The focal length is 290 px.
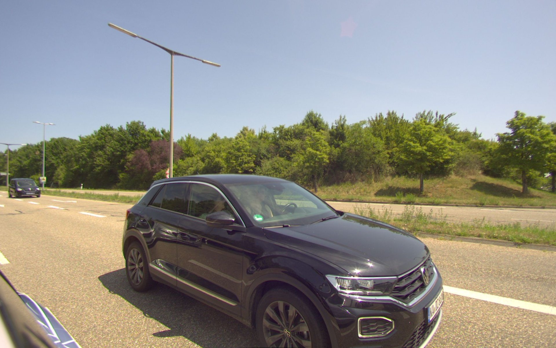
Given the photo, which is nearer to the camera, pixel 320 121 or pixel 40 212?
pixel 40 212

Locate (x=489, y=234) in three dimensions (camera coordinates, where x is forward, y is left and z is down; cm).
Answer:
(668, -499, 138)

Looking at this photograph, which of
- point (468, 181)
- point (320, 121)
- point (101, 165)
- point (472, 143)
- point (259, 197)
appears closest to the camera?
point (259, 197)

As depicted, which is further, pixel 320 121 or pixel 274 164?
pixel 320 121

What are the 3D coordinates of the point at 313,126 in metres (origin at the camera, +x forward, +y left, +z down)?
(39.65, -5.45, -6.15)

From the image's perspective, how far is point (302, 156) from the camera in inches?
1094

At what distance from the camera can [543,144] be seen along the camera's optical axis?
22596 mm

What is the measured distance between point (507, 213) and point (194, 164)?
4004 cm

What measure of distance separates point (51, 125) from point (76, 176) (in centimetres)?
3994

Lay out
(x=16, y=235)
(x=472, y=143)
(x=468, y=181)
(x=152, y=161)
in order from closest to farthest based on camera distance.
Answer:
1. (x=16, y=235)
2. (x=468, y=181)
3. (x=472, y=143)
4. (x=152, y=161)

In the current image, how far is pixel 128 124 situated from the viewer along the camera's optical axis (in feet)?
190

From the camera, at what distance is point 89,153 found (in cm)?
5971

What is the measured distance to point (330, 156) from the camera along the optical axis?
31.5 m

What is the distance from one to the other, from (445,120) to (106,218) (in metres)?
38.5

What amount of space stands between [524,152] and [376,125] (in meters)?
12.9

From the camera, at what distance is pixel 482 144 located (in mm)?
31960

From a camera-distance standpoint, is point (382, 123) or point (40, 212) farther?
point (382, 123)

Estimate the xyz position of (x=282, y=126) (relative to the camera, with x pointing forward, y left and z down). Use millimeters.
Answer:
(35892, -1101, -5644)

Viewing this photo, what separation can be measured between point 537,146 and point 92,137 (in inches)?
3069

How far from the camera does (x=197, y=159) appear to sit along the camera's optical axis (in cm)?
4412

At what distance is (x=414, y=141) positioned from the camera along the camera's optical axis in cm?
2418

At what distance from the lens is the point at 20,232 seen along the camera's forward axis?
8516 mm

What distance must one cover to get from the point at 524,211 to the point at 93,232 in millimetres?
16892
